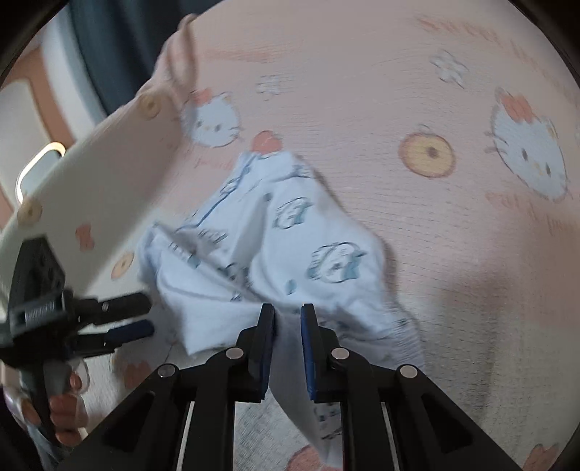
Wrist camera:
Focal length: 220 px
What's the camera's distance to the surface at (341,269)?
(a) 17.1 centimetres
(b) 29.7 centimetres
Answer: (a) 17.1 centimetres
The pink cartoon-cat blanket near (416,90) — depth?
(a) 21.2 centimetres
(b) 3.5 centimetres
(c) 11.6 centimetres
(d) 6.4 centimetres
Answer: (a) 21.2 centimetres
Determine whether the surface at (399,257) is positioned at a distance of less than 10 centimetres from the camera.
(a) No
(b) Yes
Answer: (a) No
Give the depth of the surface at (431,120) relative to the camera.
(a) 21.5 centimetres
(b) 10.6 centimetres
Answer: (a) 21.5 centimetres
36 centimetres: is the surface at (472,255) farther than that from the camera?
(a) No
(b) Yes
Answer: (a) No
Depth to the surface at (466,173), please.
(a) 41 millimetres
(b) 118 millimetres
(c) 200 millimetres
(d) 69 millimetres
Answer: (c) 200 millimetres
